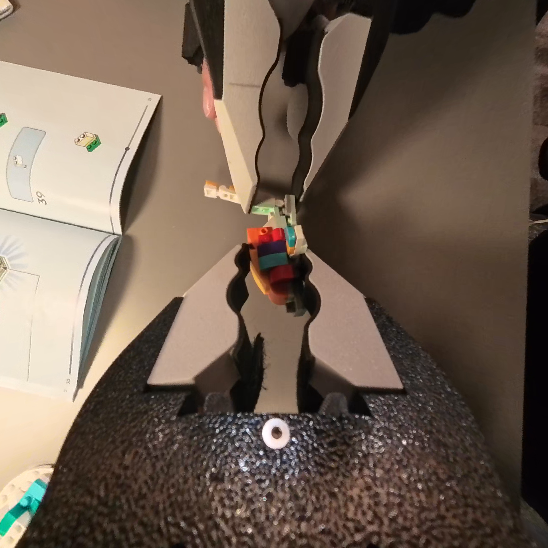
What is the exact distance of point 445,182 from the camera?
0.622 feet

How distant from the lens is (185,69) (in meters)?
0.19

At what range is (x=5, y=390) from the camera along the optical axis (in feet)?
0.55

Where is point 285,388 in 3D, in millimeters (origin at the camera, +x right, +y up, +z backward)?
(9, -86, -173)

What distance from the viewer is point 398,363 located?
69mm

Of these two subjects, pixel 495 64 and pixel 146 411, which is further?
pixel 495 64

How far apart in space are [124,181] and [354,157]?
0.18 m

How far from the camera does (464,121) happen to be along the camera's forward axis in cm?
19.4

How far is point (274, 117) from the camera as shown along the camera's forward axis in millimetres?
192

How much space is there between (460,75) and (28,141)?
0.35 meters

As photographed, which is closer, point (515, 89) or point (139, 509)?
point (139, 509)

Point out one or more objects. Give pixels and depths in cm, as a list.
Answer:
- open instruction booklet (59,207): 17.4 cm

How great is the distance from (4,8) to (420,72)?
0.35 metres

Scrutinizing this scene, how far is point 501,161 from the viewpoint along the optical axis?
0.629ft

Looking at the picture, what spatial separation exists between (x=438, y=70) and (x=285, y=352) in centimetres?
27.2

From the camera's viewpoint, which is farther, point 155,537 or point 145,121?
point 145,121

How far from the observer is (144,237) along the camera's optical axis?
181mm

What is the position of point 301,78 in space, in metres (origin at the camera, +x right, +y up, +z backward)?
(0.017, 0.120, -0.141)
